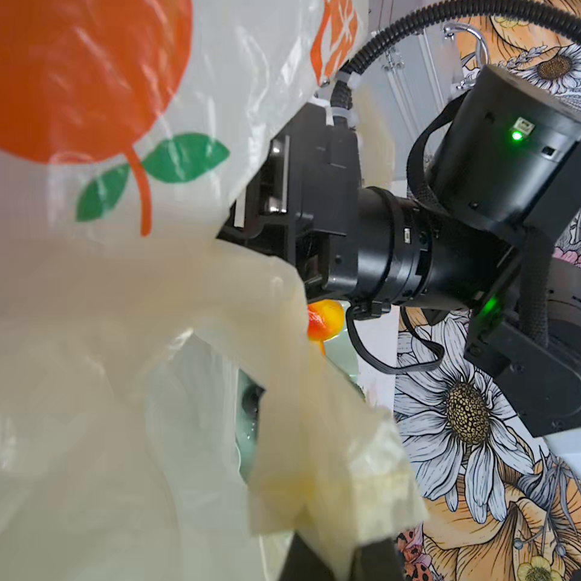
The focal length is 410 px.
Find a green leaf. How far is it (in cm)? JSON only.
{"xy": [190, 153], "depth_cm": 10.0}
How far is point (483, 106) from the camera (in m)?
0.177
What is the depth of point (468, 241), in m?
0.218
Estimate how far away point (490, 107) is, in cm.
17.4
